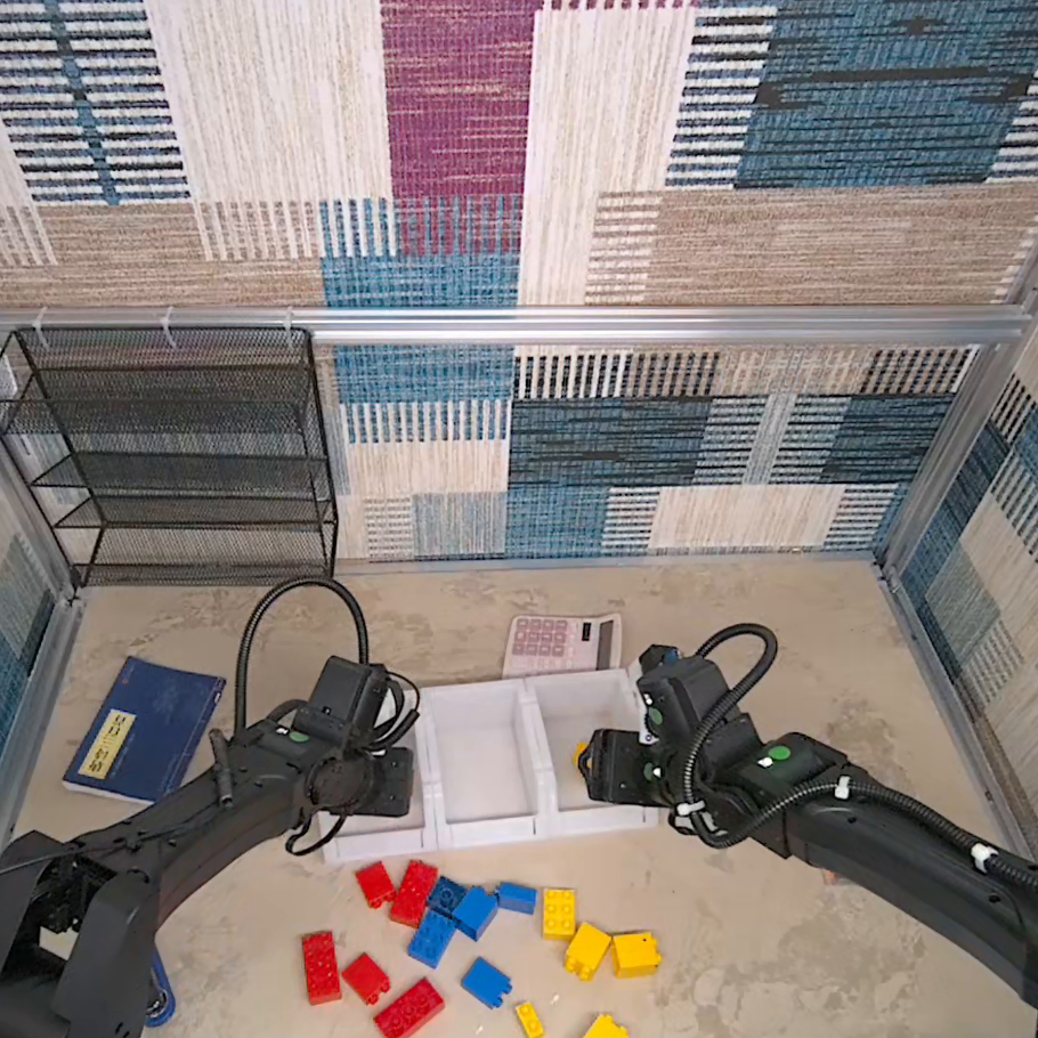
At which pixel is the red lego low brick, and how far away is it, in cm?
(420, 1002), 83.5 cm
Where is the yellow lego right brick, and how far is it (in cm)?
(635, 955), 85.6 cm
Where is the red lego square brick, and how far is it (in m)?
(376, 885), 0.914 m
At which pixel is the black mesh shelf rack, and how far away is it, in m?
(163, 456), 1.120 m
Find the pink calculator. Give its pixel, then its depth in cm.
(537, 642), 112.0 cm
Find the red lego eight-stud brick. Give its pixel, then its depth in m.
(418, 882), 0.910 m
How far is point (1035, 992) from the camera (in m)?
0.468
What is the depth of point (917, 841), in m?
0.527
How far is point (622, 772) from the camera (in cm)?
77.5
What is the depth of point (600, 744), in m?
0.791
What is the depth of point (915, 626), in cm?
121.0
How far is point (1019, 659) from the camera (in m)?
1.011
